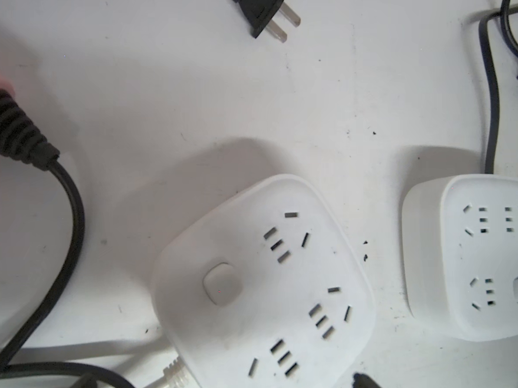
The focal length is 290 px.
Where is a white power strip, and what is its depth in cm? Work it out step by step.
Location: (263, 291)
Endpoints: (185, 363), (353, 254)
Apparent span = √((353 − 185)² + (363 − 254)²) = 200 px
Physical span ≈ 9.6 cm
Depth = focal length × physical span / apparent span = 290 × 9.6 / 200 = 13.9 cm
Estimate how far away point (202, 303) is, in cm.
12.7
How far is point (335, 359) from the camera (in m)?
0.144
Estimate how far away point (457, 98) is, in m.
0.228
